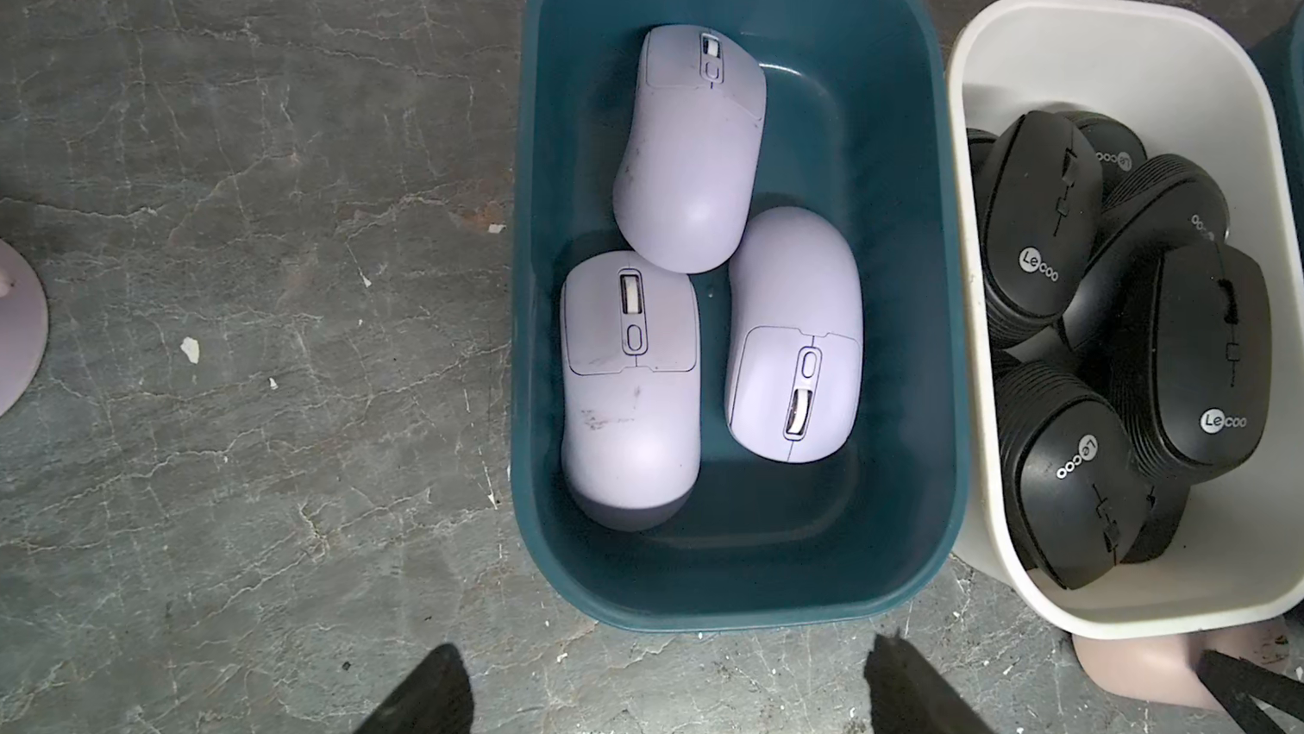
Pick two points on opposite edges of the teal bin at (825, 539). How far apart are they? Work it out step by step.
Actual size ≈ 16.7 cm
Edge pixels: (513, 272), (960, 272)
Size in the image = 960 − 513 = 447 px
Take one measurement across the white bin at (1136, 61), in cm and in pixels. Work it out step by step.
Actual size ≈ 24.9 cm
Edge pixels: (1138, 3), (1146, 636)
Size in the image = √((1146 − 1138)² + (636 − 3)²) = 633 px
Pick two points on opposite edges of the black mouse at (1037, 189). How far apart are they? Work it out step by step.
Actual size ≈ 8.5 cm
Edge pixels: (1030, 111), (1051, 321)
Size in the image = √((1051 − 1030)² + (321 − 111)²) = 211 px
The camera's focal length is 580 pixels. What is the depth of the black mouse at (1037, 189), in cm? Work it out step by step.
Depth = focal length × actual size ÷ size in the image = 580 × 8.5 ÷ 211 = 23.4 cm
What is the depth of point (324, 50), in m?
0.260
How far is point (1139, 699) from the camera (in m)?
0.287
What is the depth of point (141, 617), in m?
0.224
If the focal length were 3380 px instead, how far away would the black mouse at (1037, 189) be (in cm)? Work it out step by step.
Depth = focal length × actual size ÷ size in the image = 3380 × 8.5 ÷ 211 = 136.2 cm
